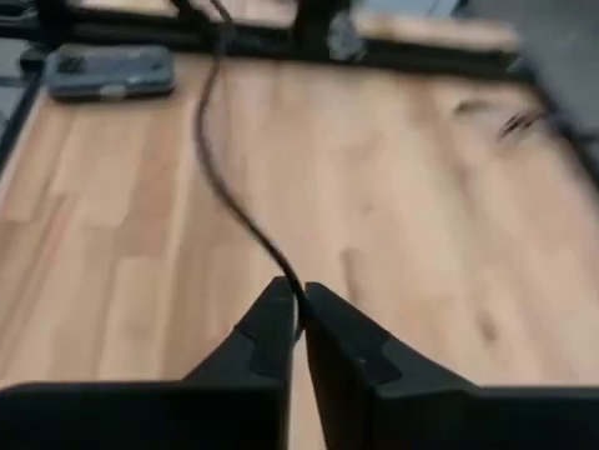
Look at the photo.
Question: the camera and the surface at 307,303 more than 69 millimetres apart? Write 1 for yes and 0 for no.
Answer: 1

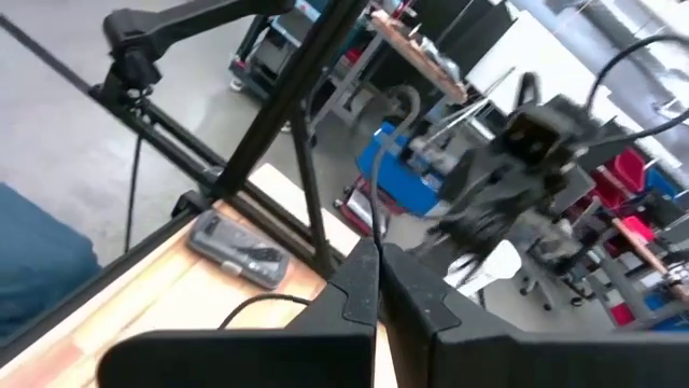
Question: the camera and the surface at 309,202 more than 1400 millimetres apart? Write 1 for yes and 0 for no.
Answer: 0

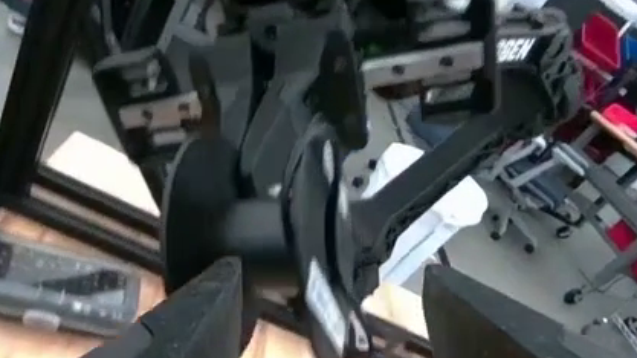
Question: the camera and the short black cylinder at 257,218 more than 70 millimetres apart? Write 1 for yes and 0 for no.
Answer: 1

